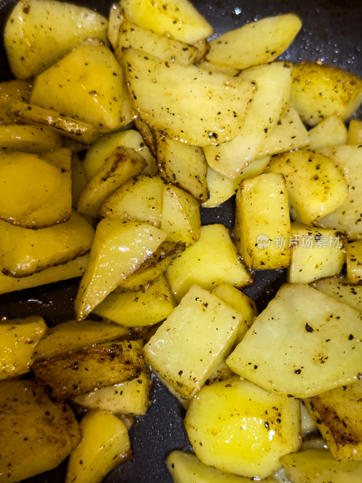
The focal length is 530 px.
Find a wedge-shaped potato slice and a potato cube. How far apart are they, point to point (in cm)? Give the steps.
Wedge-shaped potato slice: at (187, 99), depth ≈ 19.2 cm
Potato cube: at (242, 427), depth ≈ 18.6 cm
Gap in the image plane ≈ 11.8 cm
Depth gap = 19.2 - 18.6 = 0.6 cm
Distance = √(gap in the image plane² + depth gap²) = √(11.8² + 0.6²) = 11.8 cm
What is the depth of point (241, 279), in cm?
20.7
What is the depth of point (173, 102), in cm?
19.2
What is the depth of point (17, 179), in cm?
17.7
